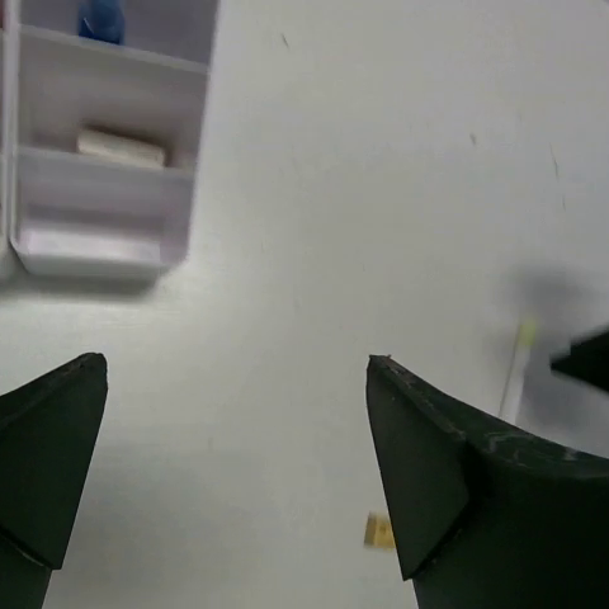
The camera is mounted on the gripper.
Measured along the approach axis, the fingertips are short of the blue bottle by 18.2 centimeters.
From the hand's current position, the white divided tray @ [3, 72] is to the left.
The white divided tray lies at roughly 25.4 centimeters from the camera.
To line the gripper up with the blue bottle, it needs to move 7.0 centimeters to the left.
